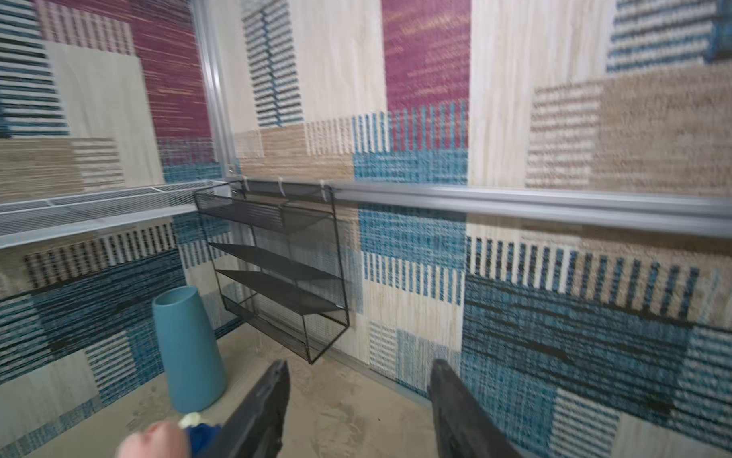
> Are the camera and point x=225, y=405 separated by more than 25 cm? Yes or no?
Yes.
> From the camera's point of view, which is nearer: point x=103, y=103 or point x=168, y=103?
point x=103, y=103
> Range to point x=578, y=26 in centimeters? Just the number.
29.8
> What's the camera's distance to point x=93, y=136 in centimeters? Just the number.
53.2
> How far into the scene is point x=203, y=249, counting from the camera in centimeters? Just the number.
73.8
